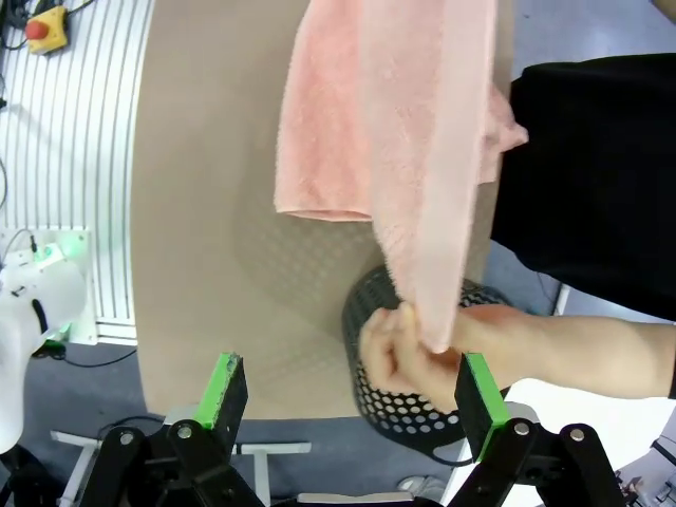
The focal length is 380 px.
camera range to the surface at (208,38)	468 millimetres
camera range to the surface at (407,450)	1930 millimetres
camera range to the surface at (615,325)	305 millimetres
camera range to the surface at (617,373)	287 millimetres
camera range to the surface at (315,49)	485 millimetres
